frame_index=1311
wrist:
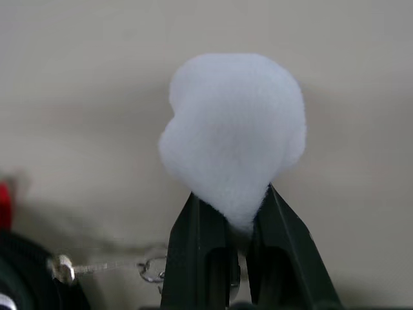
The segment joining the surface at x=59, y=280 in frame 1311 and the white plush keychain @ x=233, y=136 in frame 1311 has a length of 9.4 cm.
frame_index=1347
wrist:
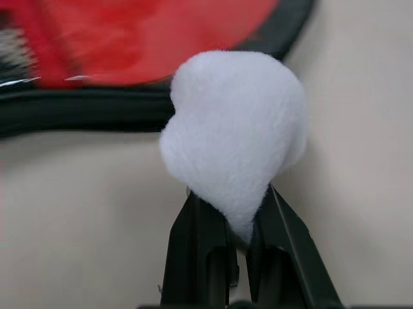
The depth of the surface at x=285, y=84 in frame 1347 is 6.6 cm.
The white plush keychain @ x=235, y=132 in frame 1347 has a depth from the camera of 6.2 cm.
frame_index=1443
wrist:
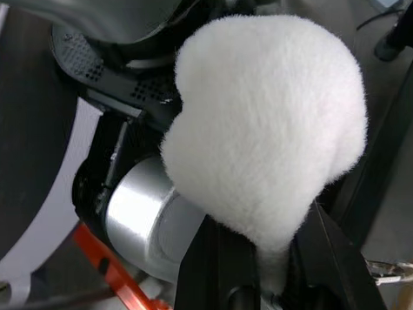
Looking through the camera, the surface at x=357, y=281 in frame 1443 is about 6.2 cm away.
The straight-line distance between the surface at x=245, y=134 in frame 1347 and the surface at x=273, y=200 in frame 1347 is 2.1 cm.
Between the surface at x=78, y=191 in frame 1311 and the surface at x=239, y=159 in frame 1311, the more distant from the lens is the surface at x=78, y=191 in frame 1311.
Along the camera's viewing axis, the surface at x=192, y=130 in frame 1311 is 6.7 cm out.
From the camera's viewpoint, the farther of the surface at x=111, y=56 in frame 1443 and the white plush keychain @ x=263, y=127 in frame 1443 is the surface at x=111, y=56 in frame 1443.
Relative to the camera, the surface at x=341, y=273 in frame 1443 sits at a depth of 6.3 cm.
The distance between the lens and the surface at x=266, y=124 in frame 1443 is 5.9 cm.
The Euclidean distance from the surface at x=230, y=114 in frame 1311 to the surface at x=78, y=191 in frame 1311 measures 9.7 cm.
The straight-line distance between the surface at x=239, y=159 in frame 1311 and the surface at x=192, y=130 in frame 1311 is 1.4 cm.
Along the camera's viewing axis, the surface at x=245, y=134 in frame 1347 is 6.2 cm out.
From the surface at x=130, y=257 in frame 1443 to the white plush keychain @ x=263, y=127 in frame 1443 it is 21.6 cm.
